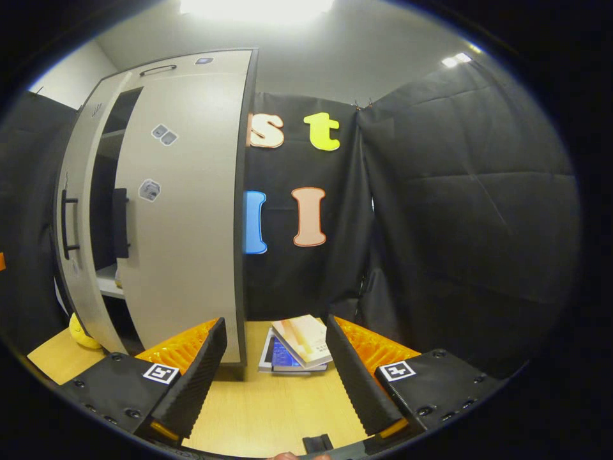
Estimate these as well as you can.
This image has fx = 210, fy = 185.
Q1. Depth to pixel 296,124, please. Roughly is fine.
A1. Approx. 909 mm.

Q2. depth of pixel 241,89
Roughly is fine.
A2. Approx. 309 mm.

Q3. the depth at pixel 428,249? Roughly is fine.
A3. Approx. 654 mm.

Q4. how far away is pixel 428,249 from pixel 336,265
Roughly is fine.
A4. Approx. 468 mm.

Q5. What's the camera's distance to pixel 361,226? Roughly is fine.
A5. Approx. 979 mm.

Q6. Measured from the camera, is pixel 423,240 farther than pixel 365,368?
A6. Yes.

